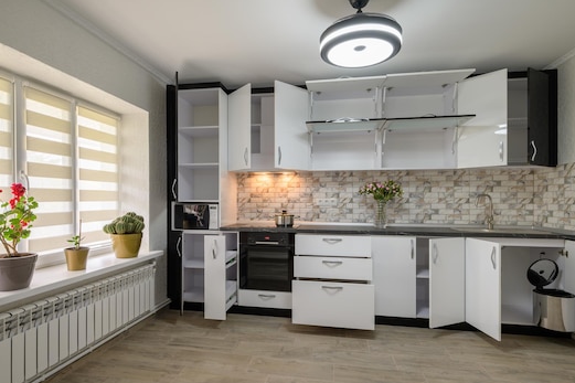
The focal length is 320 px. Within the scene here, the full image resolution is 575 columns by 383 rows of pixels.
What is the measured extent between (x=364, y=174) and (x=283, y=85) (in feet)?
4.15

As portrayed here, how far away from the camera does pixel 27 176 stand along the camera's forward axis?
1.97 m

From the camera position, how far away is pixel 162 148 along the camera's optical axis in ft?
10.6

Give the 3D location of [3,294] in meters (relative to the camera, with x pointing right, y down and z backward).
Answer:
(-1.46, 0.53, -1.55)

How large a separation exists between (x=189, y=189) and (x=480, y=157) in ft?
9.33

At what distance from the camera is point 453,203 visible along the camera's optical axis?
331 centimetres

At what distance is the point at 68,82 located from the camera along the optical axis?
2181mm

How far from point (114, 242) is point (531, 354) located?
10.9 feet

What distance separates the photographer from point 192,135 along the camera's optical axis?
11.3ft

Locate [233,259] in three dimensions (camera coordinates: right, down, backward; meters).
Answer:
(-0.55, 0.69, -3.13)

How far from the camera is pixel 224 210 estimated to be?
3.22 m

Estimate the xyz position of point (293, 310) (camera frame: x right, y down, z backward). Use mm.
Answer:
(44, 1046, -2742)

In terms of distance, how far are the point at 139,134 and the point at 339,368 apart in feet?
8.56

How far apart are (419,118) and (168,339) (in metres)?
2.83

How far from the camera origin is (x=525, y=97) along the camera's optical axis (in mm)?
3154

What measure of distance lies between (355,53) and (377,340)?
217 cm

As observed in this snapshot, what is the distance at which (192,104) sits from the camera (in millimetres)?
3515

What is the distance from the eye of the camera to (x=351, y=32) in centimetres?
192

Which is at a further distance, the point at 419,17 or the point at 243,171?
the point at 243,171

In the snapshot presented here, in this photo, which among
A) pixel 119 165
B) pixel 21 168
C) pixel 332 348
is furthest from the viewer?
pixel 119 165

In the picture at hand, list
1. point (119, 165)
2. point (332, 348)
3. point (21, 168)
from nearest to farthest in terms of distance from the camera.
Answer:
point (21, 168) < point (332, 348) < point (119, 165)

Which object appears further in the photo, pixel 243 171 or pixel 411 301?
pixel 243 171

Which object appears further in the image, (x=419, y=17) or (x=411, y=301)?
(x=411, y=301)
